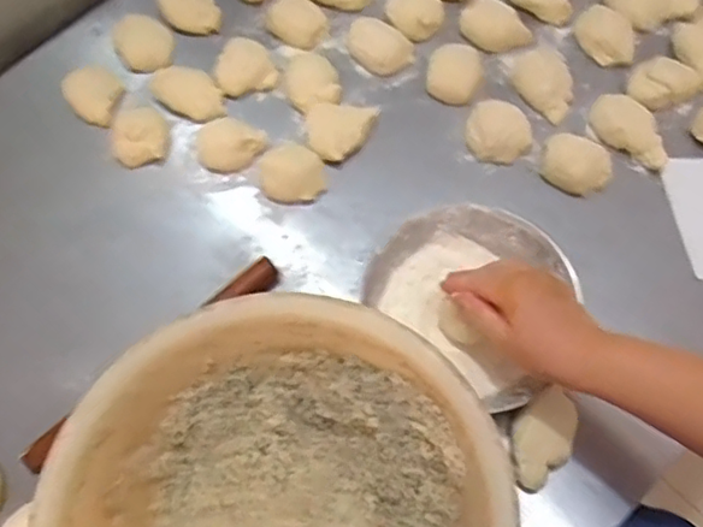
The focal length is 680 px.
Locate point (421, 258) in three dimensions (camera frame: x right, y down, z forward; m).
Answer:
(0.066, -0.005, 0.644)

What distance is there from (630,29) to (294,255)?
16.92 inches

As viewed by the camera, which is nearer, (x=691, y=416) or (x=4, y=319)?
(x=691, y=416)

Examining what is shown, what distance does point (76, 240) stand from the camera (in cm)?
67.8

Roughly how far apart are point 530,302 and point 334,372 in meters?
0.171

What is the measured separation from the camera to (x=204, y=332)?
0.533 m

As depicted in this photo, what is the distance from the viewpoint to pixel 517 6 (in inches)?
30.05

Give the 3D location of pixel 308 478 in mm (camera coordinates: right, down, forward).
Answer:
(-37, 187, 595)

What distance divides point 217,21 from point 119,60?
11.6 centimetres

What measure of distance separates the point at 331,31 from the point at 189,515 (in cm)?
52.1

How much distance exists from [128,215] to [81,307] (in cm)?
10.4

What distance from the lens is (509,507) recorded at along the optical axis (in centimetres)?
47.3

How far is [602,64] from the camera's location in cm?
73.3

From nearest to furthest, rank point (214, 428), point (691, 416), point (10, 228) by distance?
point (691, 416)
point (214, 428)
point (10, 228)

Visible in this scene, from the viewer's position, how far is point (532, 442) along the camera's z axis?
57.8 centimetres

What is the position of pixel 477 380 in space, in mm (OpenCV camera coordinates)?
(110, 103, 598)

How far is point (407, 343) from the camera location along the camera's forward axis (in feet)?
1.716

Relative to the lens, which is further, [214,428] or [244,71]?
[244,71]

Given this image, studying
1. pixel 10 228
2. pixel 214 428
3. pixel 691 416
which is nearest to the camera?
pixel 691 416

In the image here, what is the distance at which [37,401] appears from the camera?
2.062ft

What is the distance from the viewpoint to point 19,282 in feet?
2.161

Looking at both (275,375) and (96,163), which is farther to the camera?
(96,163)

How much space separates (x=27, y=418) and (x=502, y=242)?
467 mm
